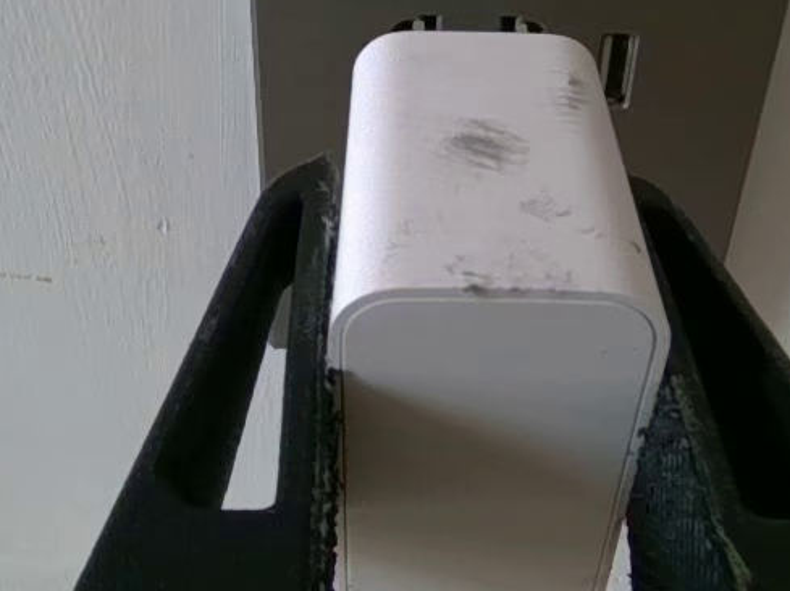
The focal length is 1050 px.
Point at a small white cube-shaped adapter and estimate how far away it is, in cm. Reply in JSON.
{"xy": [500, 320], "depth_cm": 9.1}
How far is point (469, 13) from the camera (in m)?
0.165
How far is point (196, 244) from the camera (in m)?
0.198
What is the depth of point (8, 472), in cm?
23.3
